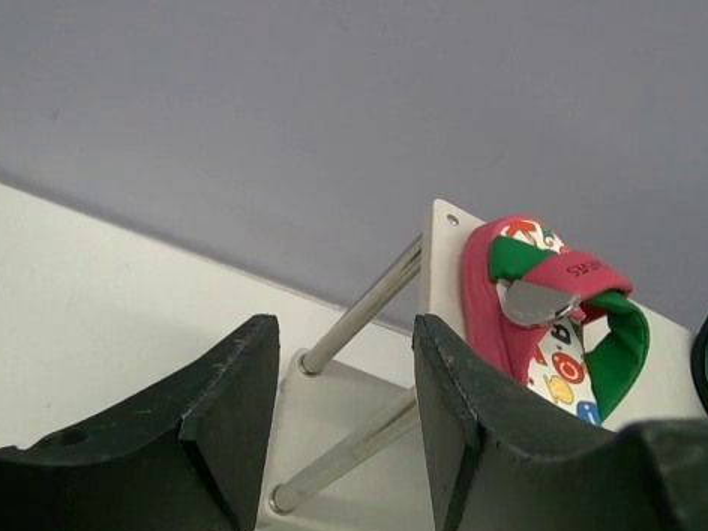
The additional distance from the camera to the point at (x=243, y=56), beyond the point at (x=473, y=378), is 47.1 centimeters.
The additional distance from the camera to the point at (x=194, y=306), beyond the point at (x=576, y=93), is 15.5 centimeters.
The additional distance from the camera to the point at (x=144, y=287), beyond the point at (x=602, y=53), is 17.1 centimeters.
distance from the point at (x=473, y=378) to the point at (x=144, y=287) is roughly 67.5 centimeters
